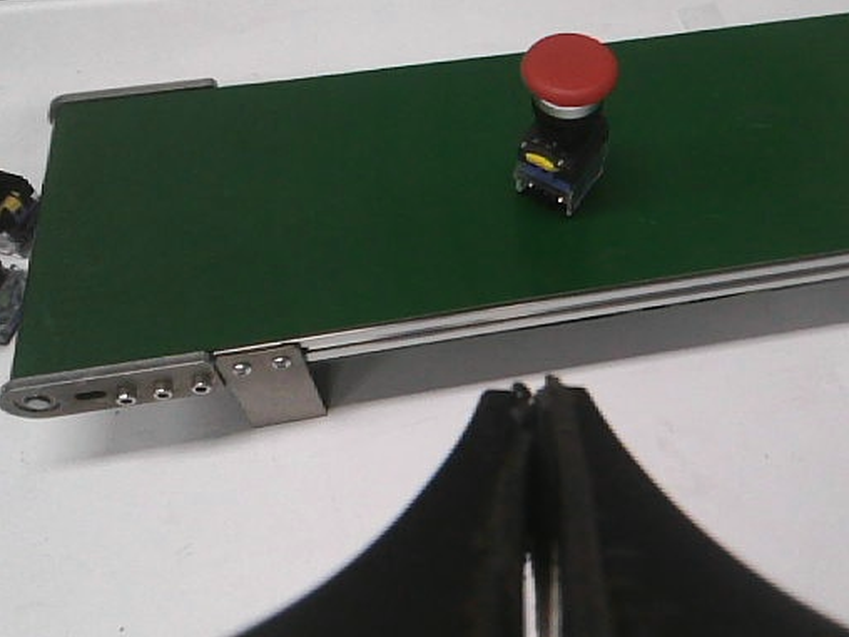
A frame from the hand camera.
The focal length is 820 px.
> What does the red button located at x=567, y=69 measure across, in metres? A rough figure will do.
Just about 0.04 metres.
